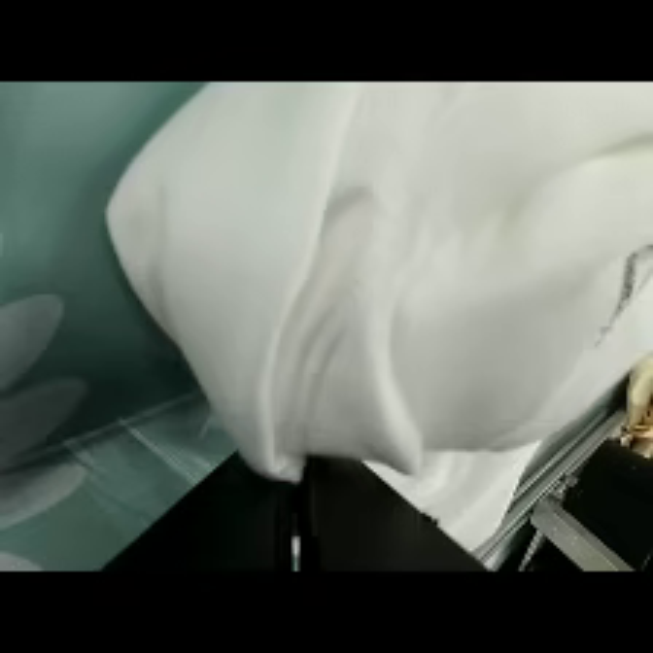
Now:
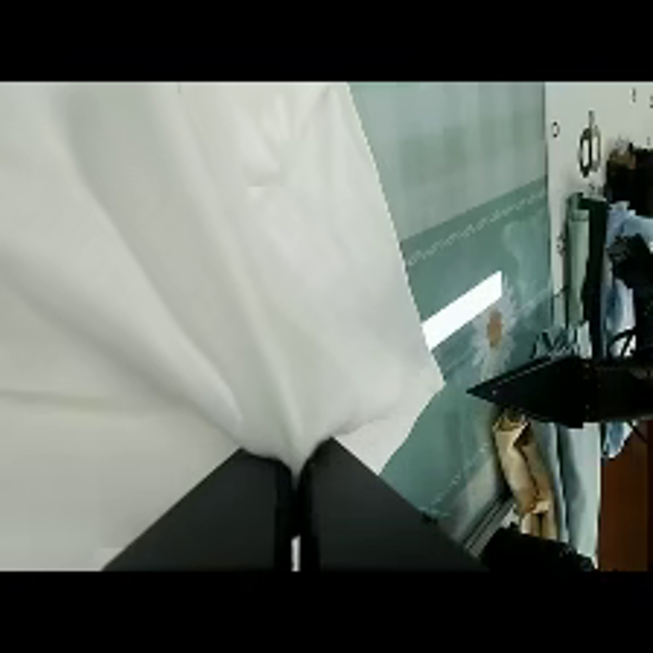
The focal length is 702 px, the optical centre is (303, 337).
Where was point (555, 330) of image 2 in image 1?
out of view
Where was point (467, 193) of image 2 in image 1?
out of view
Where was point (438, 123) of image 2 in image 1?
out of view
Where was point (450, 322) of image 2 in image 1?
out of view
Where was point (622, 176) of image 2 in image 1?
out of view
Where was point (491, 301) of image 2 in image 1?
out of view
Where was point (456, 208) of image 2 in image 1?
out of view
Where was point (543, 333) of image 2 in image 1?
out of view
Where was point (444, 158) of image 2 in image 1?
out of view
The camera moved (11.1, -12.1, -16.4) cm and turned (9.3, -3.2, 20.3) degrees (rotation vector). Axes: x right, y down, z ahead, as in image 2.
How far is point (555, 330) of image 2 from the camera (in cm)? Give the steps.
Same point in image 1: out of view, so can't triangulate
Depth by eye ≈ 84.9 cm
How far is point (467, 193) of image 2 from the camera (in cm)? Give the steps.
Same point in image 1: out of view, so can't triangulate
Depth by eye ≈ 64.3 cm
